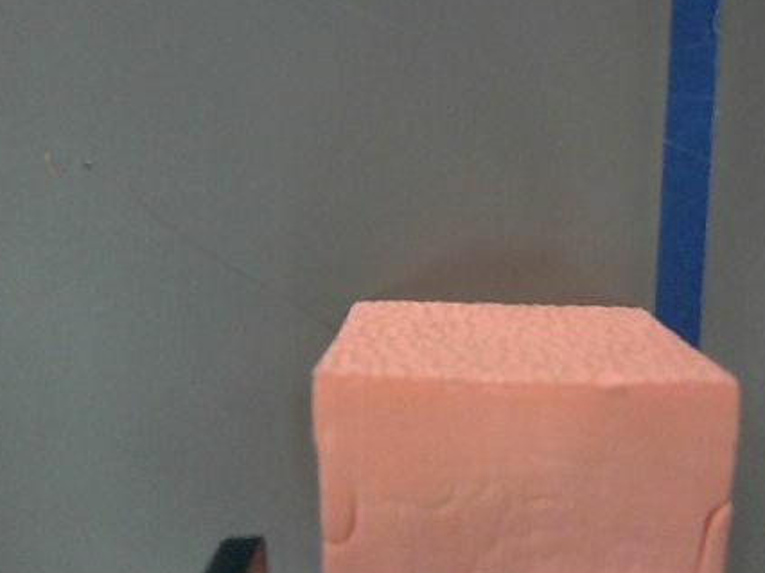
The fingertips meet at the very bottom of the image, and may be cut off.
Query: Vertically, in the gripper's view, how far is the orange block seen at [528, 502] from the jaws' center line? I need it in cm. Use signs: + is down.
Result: -2.7
